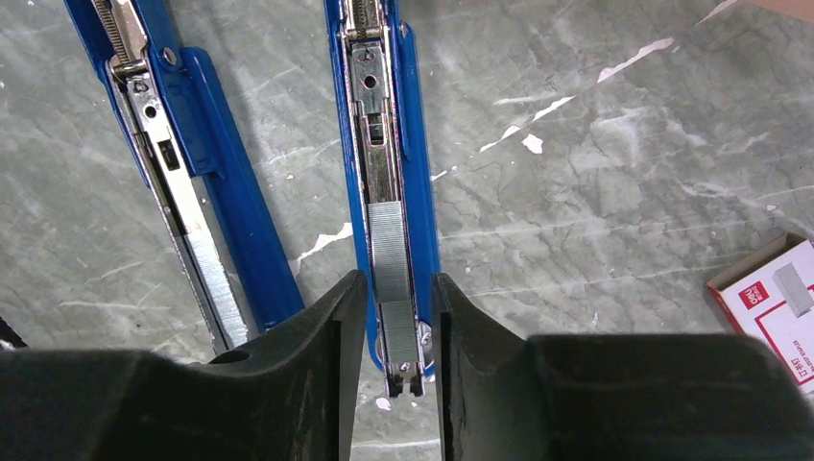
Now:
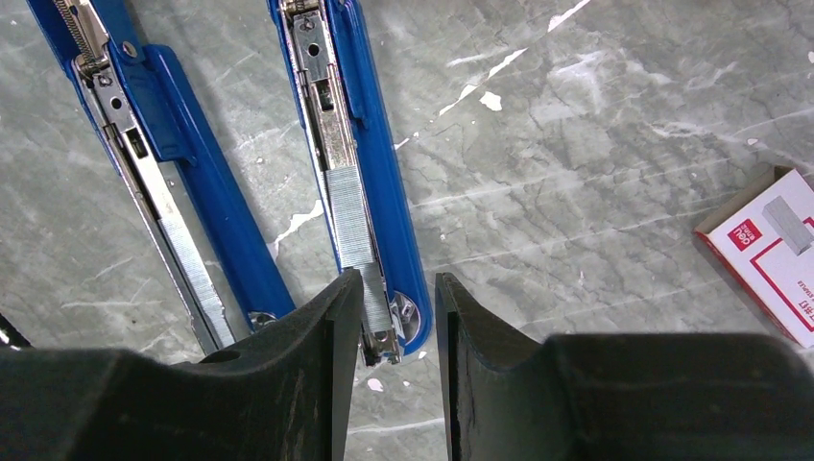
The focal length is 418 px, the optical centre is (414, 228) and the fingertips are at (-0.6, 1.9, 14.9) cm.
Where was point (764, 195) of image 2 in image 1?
[777, 261]
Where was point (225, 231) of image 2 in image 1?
[248, 247]
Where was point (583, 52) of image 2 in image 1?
[628, 106]
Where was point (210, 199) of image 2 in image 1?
[236, 213]
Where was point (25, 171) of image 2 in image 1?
[31, 162]
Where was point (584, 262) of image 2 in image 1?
[600, 305]
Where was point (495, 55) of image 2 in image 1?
[543, 99]
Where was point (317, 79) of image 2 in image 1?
[370, 111]
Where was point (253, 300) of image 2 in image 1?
[269, 314]
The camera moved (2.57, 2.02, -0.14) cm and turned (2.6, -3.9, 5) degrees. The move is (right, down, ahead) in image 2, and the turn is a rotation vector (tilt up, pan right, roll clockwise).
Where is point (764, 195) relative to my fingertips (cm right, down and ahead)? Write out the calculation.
In image 1: (777, 261)
Lens distortion: small
Without the rotation = (777, 261) rotated by (-2.6, 3.9, -5) degrees = (834, 248)
Parallax in x = 834 - 764 = 70 px
Pixels from centre = 834 - 414 = 420 px
Depth = (focal length × move right - pixels from centre × move ahead) / parallax = (418 × 2.57 - 420 × (-0.14)) / 70 = (1074.26 - (-58.8)) / 70 = 1133.06 / 70 = 16.2 cm
Right of the camera ≈ 13.8 cm
Down from the camera ≈ -1.3 cm
Offset = (right, down, depth) - fingertips = (13.8, -1.3, 16.2) - (-0.6, 1.9, 14.9) = (14.4, -3.2, 1.3) cm
If I closed now, would that point be between the fingertips? no
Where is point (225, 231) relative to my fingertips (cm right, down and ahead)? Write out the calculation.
In image 1: (248, 247)
Lens distortion: small
Without the rotation = (248, 247) rotated by (-2.6, 3.9, -5) degrees = (283, 278)
Parallax in x = 283 - 225 = 58 px
Pixels from centre = 283 - 414 = -131 px
Depth = (focal length × move right - pixels from centre × move ahead) / parallax = (418 × 2.57 - (-131) × (-0.14)) / 58 = (1074.26 - 18.34) / 58 = 1055.92 / 58 = 18.2 cm
Right of the camera = (x - centre x) × depth / focal length = (225 - 414) × 18.2 / 418 = -8.2 cm
Down from the camera = (y - centre y) × depth / focal length = (231 - 228) × 18.2 / 418 = 0.1 cm
Offset = (right, down, depth) - fingertips = (-8.2, 0.1, 18.2) - (-0.6, 1.9, 14.9) = (-7.6, -1.8, 3.3) cm
If I closed now, would that point be between the fingertips? no
